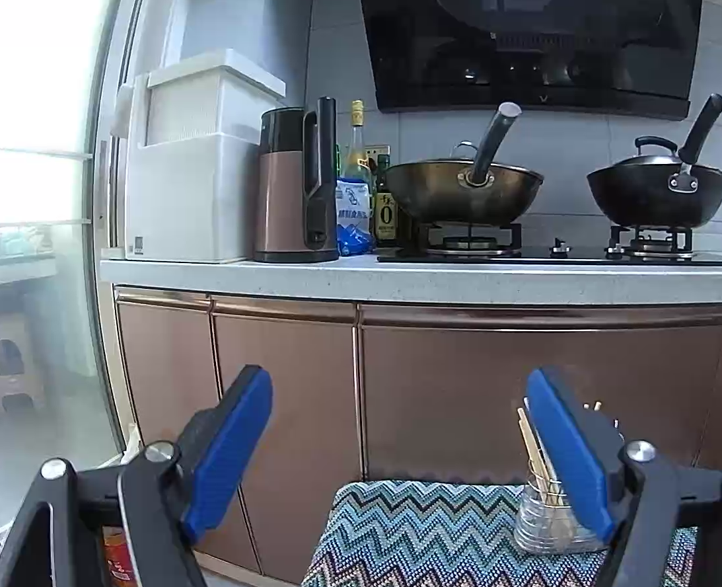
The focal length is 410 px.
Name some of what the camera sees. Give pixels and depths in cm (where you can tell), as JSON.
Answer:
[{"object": "holder", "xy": [542, 515], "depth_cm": 38.8}, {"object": "glass door", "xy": [4, 211]}]

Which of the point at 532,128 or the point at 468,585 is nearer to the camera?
the point at 468,585

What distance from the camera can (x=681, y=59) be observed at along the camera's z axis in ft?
2.20

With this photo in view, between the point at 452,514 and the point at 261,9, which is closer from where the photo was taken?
the point at 452,514

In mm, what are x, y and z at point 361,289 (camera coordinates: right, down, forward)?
(0, -6, 571)

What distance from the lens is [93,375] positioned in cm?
92.3

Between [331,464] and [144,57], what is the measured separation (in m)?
1.08

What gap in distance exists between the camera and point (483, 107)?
991mm

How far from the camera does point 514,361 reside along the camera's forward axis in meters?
0.53

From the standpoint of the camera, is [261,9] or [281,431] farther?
[261,9]

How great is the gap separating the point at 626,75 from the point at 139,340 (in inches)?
51.76

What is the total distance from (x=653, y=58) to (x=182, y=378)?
1.32 metres

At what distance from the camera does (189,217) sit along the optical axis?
645 mm

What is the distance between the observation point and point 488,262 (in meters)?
0.61

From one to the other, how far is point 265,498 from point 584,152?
1.15 m

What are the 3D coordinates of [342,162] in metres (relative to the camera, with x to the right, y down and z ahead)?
(-0.044, -0.288, 0.864)

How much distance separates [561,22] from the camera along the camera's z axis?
0.64 m

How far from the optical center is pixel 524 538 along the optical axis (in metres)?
0.41
